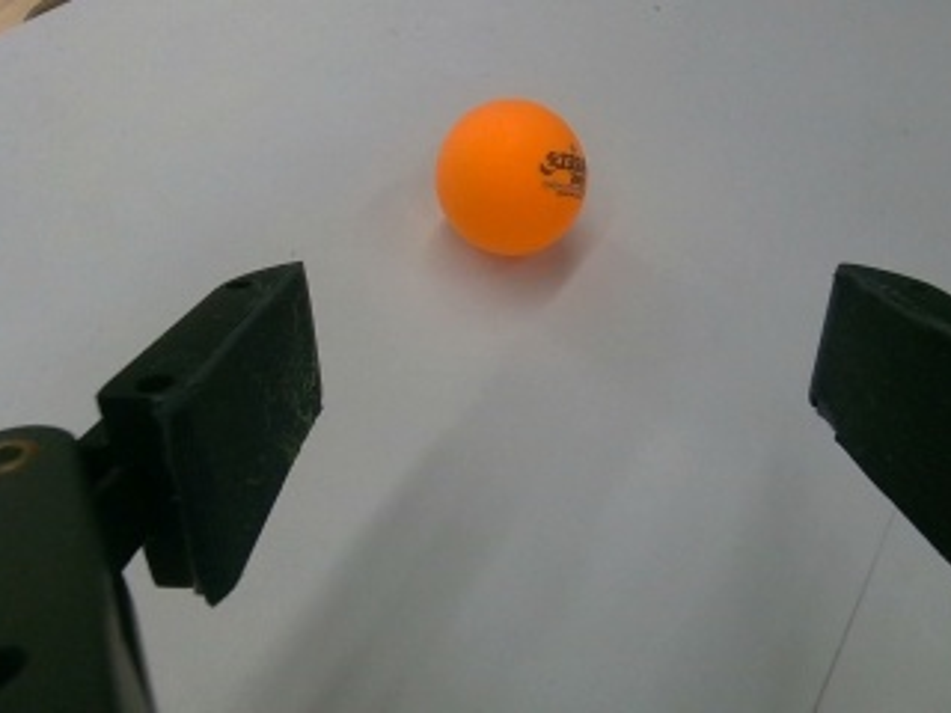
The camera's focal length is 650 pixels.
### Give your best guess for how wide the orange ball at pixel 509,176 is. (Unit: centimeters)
3.6 cm

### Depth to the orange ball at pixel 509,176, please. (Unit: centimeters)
15.2 cm

